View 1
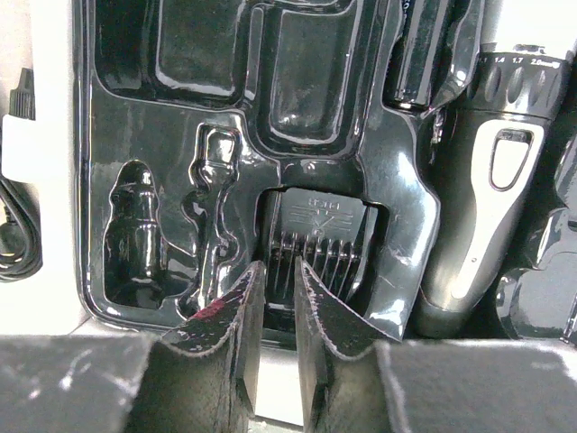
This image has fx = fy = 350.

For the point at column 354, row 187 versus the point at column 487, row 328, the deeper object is the point at column 487, row 328.
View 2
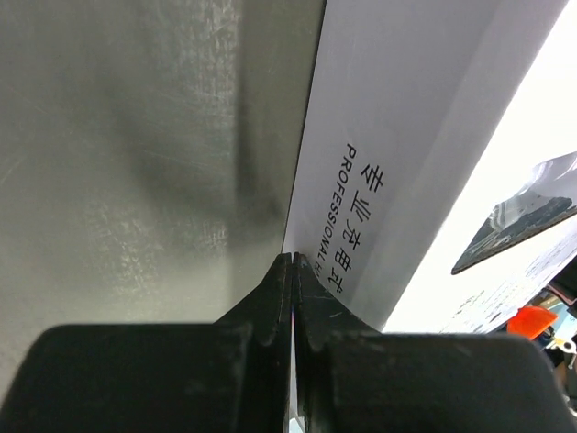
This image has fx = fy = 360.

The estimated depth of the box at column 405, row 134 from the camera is 8.4 cm.
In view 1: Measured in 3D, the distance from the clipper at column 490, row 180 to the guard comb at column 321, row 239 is 6.9 cm.
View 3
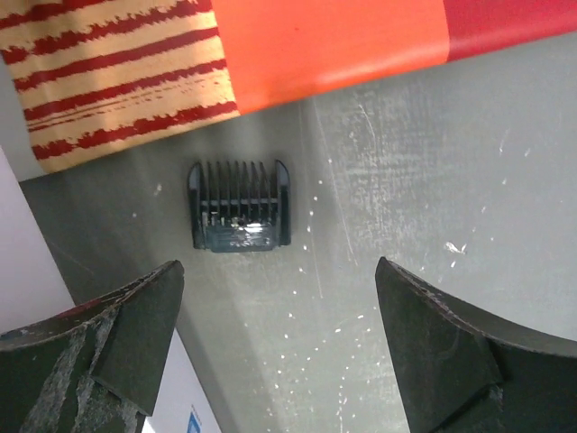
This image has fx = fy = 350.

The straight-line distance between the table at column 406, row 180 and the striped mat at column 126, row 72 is 13.9 cm.
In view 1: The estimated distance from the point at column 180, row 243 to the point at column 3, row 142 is 11.1 cm.
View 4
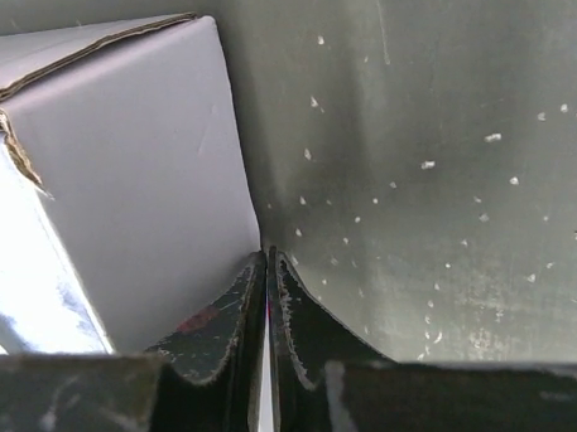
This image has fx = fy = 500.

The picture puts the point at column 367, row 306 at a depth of 15.2 cm.
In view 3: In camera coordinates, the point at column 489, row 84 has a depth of 16.7 cm.
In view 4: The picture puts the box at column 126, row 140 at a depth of 9.7 cm.
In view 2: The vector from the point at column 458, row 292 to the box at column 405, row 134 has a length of 7.4 cm.
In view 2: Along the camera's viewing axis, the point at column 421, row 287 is 10.5 cm out.
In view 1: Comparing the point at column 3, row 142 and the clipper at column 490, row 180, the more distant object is the point at column 3, row 142.
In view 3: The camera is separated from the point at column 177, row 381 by 18.5 cm.
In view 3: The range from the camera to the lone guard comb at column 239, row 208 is 16.9 cm.
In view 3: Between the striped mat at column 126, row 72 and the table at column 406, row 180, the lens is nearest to the striped mat.
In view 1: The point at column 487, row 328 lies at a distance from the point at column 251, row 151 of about 13.4 cm.
